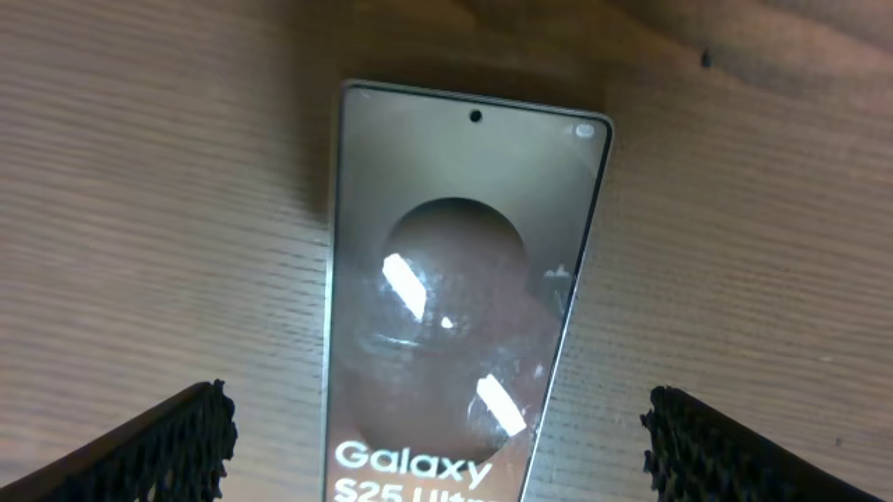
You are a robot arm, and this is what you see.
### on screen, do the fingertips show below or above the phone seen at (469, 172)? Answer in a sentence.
The fingertips appear below the phone seen at (469, 172) in the picture.

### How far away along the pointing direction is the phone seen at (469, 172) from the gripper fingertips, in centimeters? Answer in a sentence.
Measured along the approach axis, the fingertips are short of the phone seen at (469, 172) by 5.6 centimeters.

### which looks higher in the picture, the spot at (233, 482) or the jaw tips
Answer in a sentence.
In the picture, the jaw tips appear higher than the spot at (233, 482).

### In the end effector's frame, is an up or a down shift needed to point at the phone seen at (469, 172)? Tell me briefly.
You'd move up.

